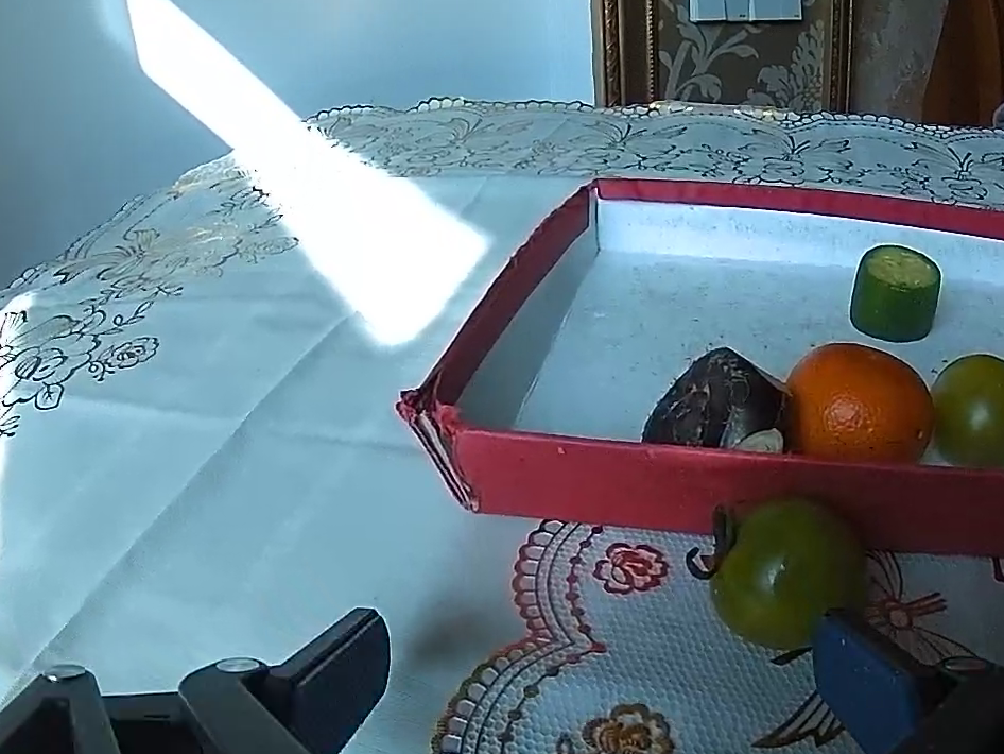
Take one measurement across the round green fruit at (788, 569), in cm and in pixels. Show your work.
Actual span ~ 3.4 cm
Edge pixels: (719, 617), (849, 528)
Span in pixels = sqrt((849 - 719)**2 + (617 - 528)**2) = 158 px
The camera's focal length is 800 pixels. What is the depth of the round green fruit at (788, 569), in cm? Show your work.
Distance = focal length * actual span / span in pixels = 800 * 3.4 / 158 = 17.2 cm
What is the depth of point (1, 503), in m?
0.22
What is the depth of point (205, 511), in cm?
21.3
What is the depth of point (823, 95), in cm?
99.1
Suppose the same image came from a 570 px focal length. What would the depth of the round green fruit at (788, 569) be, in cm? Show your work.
Distance = focal length * actual span / span in pixels = 570 * 3.4 / 158 = 12.3 cm
